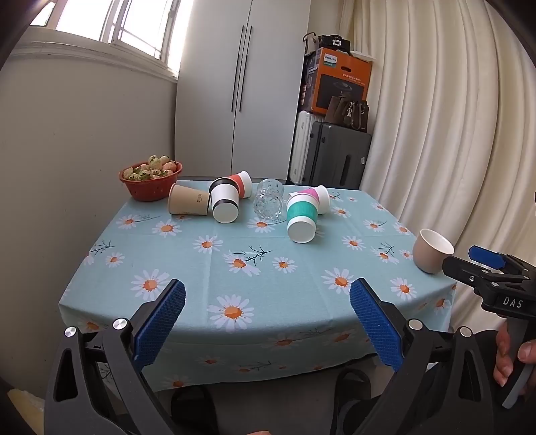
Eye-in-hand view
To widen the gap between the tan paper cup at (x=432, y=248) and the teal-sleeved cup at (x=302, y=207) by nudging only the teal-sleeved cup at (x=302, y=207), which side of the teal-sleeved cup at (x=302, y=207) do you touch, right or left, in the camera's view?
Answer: right
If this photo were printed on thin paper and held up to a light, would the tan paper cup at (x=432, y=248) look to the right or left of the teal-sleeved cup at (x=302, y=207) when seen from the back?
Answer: left
